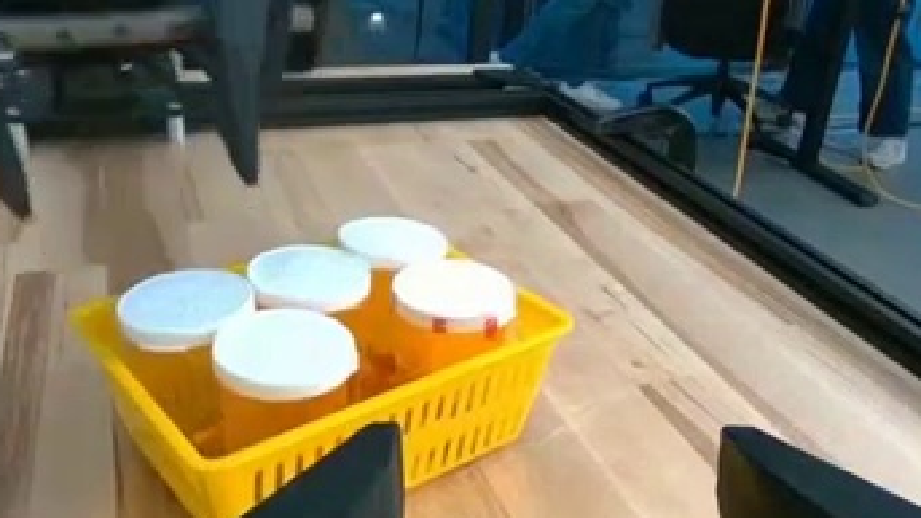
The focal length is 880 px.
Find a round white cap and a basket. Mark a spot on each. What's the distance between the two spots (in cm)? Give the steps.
Round white cap: at (310, 277), depth ≈ 31.7 cm
Basket: at (460, 411), depth ≈ 31.3 cm
Offset in the image plane ≈ 7.3 cm
Depth offset = 31.7 - 31.3 = 0.4 cm
Total distance = sqrt(offset in the image plane^2 + depth offset^2) = sqrt(7.3^2 + 0.4^2) = 7.3 cm
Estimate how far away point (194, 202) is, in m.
0.546
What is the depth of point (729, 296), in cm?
49.0
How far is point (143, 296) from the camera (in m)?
0.297
